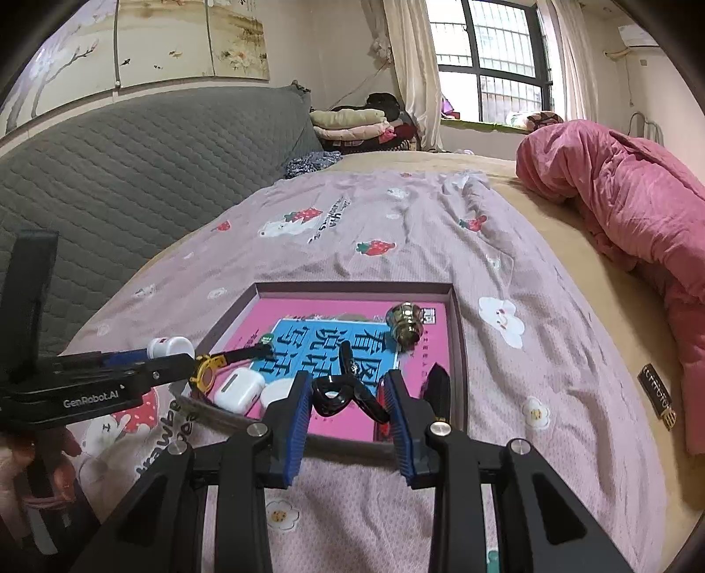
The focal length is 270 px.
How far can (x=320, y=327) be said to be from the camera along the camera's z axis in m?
0.349

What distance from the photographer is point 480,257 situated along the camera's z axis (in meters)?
0.441

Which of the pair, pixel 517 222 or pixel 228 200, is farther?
pixel 228 200

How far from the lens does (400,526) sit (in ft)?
0.507

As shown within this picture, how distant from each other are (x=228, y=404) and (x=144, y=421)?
5.66 inches

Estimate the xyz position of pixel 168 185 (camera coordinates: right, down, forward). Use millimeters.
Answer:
(-595, -400, 667)

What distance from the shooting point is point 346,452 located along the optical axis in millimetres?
202

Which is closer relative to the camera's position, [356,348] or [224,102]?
[356,348]

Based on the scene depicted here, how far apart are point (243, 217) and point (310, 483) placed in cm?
73.5

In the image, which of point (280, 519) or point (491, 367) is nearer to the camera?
point (280, 519)

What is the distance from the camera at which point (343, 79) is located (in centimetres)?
196.9

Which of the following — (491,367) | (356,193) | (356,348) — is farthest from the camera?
(356,193)

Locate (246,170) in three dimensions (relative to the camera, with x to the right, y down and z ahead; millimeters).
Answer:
(-457, -607, 1023)

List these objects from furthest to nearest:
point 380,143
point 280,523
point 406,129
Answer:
point 406,129 → point 380,143 → point 280,523

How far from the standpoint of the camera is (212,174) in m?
0.844

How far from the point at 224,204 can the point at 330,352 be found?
89.8 centimetres

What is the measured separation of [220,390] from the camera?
251 millimetres

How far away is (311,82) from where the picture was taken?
73.51 inches

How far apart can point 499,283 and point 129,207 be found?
3.039 feet

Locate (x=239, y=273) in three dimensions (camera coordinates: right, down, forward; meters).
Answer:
(-0.216, -0.067, 0.494)

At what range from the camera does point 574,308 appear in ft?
1.012

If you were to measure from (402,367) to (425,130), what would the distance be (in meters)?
2.484

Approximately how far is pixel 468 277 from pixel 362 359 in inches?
8.67
